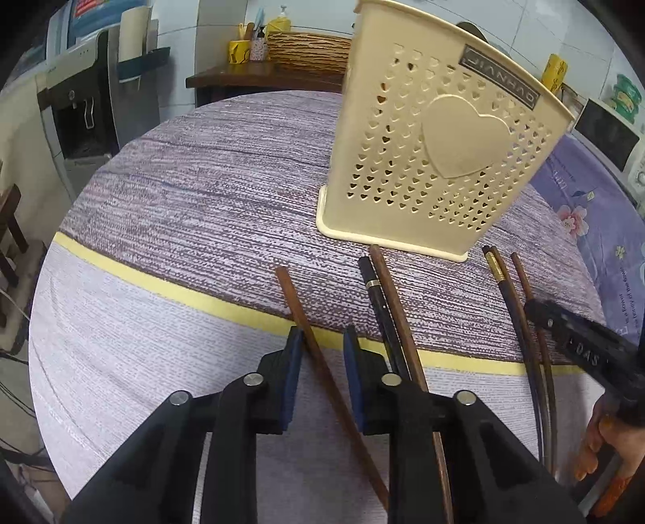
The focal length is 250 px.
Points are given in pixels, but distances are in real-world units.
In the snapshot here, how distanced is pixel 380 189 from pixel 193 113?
330 millimetres

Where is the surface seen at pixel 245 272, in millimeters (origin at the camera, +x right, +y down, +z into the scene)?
(-48, 1, 148)

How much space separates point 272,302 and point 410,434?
106mm

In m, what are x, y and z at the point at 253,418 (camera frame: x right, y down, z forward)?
(-0.020, 0.043, 0.061)

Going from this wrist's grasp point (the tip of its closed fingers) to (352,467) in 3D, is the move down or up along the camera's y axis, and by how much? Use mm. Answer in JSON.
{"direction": "down", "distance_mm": 63}

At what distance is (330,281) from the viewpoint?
155 mm

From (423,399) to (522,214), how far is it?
0.372m

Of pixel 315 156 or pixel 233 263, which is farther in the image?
pixel 315 156

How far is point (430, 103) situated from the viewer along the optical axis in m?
0.091

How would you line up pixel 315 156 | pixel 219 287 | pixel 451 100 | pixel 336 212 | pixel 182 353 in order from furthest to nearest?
pixel 315 156, pixel 336 212, pixel 219 287, pixel 182 353, pixel 451 100

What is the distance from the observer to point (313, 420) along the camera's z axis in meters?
0.106

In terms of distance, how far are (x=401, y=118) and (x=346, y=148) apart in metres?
0.035

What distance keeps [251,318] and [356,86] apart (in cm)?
13.2

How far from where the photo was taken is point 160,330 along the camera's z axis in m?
0.116

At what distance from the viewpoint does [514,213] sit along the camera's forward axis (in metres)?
0.273

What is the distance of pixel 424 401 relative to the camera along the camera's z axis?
0.063 m

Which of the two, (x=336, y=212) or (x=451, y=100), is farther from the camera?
(x=336, y=212)

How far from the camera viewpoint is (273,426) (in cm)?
6.1

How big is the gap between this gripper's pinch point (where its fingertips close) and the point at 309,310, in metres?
0.018

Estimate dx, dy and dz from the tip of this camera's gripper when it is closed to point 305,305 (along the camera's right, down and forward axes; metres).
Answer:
(-0.010, -0.015, 0.013)

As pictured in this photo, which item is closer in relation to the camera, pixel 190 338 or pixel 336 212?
pixel 190 338

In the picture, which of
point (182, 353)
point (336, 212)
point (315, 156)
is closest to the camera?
point (182, 353)

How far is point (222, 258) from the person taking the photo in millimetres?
150

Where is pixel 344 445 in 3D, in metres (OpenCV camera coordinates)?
(0.011, 0.087, 0.100)

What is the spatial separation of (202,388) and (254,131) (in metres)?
0.278

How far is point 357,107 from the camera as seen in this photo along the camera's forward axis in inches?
3.97

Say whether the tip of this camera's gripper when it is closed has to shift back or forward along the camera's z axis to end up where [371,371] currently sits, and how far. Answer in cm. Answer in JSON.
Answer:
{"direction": "back", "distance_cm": 4.9}
